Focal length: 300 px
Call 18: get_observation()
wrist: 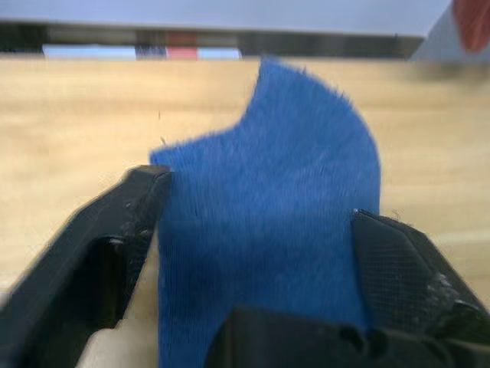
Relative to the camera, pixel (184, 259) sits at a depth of 0.096 m.
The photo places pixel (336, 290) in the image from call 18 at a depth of 0.096 m.
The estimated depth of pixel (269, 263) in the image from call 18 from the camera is 0.100 m.
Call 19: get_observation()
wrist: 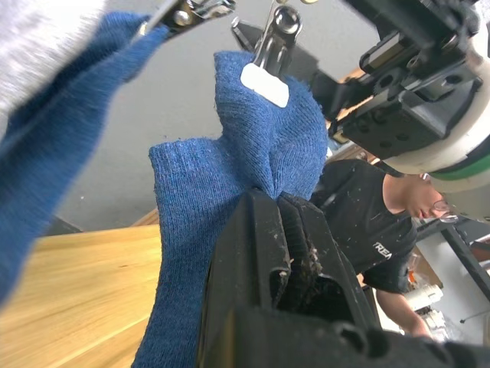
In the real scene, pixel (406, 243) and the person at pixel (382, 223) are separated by 0.104 m, point to point.
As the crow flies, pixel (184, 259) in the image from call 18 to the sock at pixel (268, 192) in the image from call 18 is 0.036 m.
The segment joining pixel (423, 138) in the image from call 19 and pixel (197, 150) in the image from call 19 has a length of 0.099 m.
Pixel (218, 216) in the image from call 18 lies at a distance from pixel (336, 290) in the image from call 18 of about 0.044 m.
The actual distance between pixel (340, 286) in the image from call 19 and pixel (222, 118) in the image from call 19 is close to 0.078 m.
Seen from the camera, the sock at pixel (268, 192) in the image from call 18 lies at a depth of 0.108 m.
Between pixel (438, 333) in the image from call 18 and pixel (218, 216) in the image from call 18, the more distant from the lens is pixel (218, 216) in the image from call 18.
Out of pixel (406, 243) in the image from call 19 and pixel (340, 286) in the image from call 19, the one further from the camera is pixel (406, 243) in the image from call 19.
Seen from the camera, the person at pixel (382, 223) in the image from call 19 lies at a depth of 0.936 m.
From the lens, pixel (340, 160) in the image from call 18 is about 0.117 m away.
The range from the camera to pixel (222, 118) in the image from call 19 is 0.118 m.
